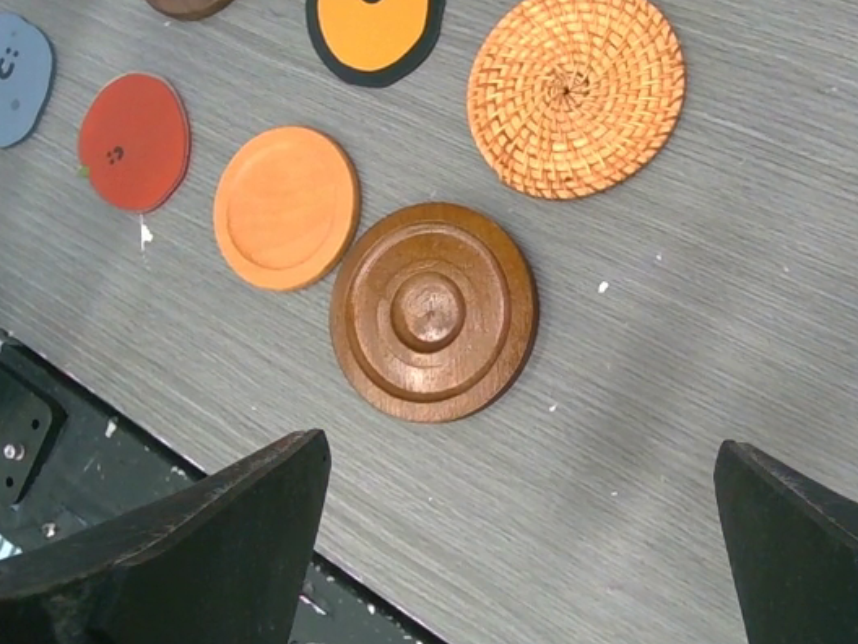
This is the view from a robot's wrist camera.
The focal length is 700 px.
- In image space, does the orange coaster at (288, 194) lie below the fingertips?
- no
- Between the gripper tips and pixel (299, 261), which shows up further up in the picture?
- pixel (299, 261)
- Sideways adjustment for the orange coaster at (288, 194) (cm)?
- left by 12.8 cm
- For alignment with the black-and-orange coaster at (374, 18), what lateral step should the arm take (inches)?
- left by 3.2 in
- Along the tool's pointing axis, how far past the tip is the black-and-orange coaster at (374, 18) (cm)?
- approx. 30.3 cm
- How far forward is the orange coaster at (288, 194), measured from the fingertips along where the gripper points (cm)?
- approx. 23.4 cm
